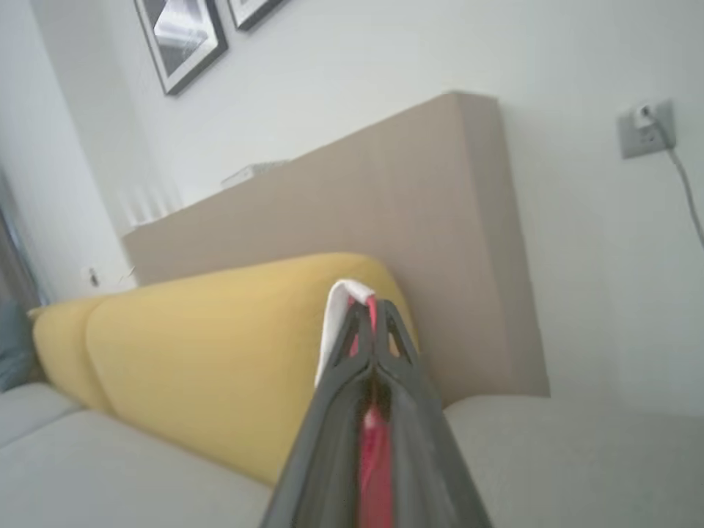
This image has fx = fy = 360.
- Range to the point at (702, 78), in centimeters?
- 53.8 centimeters.
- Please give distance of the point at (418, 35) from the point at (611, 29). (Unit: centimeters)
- 38.5 centimeters.
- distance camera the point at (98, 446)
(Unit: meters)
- 0.884 meters.
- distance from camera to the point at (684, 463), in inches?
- 14.8 inches.
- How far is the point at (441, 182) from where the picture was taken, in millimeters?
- 643 millimeters.
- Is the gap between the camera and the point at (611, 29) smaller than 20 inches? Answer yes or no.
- No.
